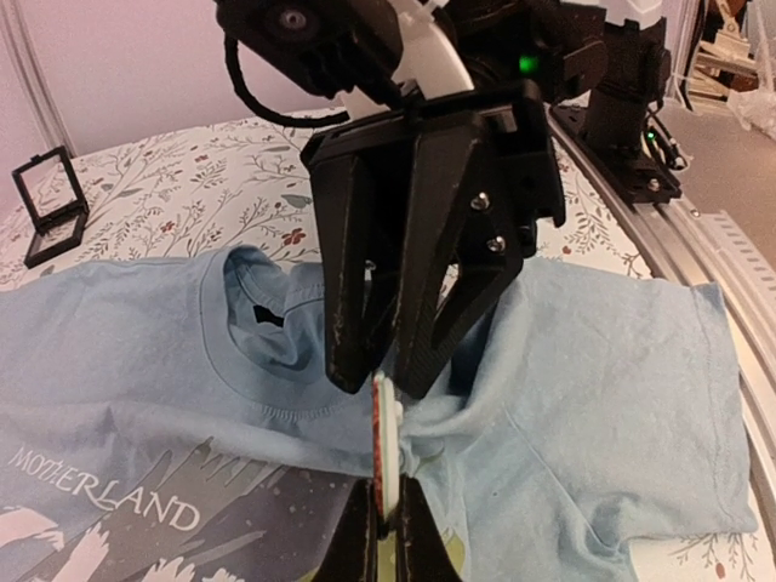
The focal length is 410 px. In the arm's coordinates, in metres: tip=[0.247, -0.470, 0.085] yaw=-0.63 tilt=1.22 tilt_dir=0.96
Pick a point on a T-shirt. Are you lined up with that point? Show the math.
T-shirt: pixel (167, 393)
Going straight down, the gripper lands at: (385, 494)
Gap right in the image ≈ -0.128 m
Gap up in the image ≈ 0.072 m
Image right, in the arm's axes = (cos(yaw), sin(yaw)) = (cos(-0.63), sin(-0.63)) = (0.808, -0.589)
Image up, in the arm's axes = (-sin(yaw), cos(yaw)) = (0.589, 0.808)
Move = gap right × image right + gap up × image up = -0.128 × (0.808, -0.589) + 0.072 × (0.589, 0.808) = (-0.061, 0.134) m
New position = tip + move = (0.247, -0.470) + (-0.061, 0.134) = (0.186, -0.336) m
Distance to move = √((-0.061)² + 0.134²) = 0.147 m
Lined up (within 0.02 m)? 0.147 ≥ 0.02, so no
